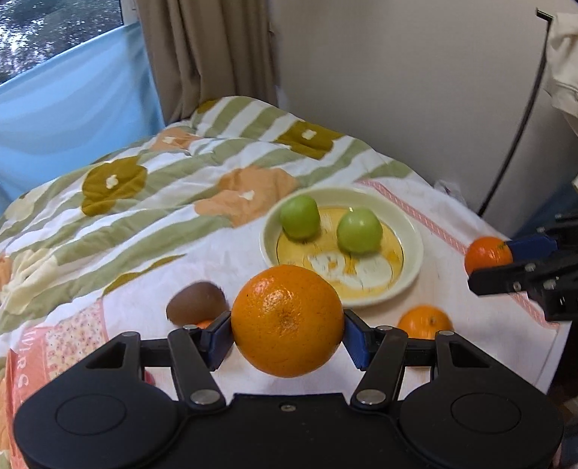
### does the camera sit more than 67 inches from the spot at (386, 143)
nope

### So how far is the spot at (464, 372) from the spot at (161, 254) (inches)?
about 25.5 inches

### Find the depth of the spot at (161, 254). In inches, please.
about 23.9 inches

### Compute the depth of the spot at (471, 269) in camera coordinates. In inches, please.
about 6.2 inches

